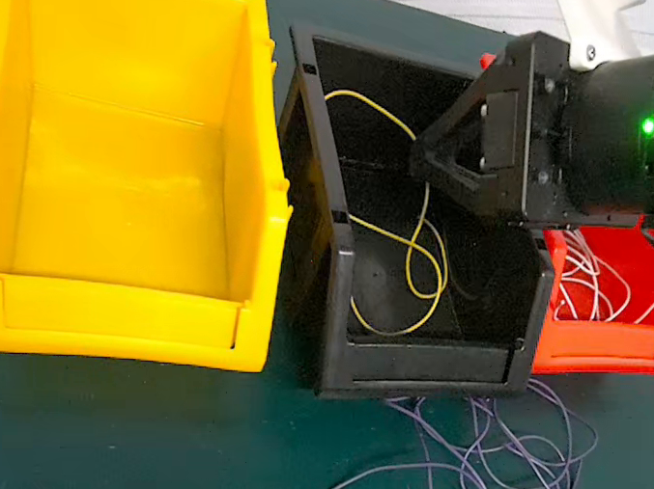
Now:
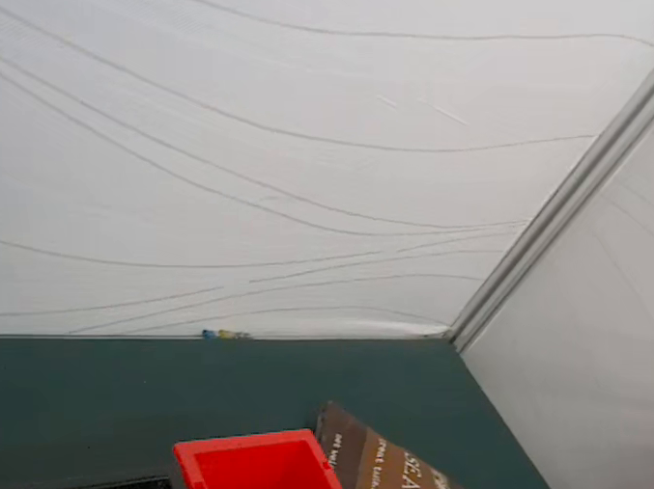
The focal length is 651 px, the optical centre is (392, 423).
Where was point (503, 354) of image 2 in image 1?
out of view
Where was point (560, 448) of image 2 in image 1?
out of view
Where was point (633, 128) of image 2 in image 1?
out of view
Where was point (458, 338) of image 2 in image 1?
out of view
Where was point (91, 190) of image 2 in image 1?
out of view
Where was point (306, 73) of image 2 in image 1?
out of view
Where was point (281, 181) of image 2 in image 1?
out of view
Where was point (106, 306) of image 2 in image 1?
out of view
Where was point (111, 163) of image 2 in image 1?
out of view
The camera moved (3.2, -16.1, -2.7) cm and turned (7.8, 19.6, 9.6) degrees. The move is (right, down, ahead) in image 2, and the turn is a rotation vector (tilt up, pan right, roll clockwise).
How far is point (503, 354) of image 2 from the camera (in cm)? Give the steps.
Match in image 1: out of view, so can't triangulate
Estimated depth ≈ 92.0 cm
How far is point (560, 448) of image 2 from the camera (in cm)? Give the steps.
Match in image 1: out of view, so can't triangulate
Estimated depth ≈ 87.3 cm
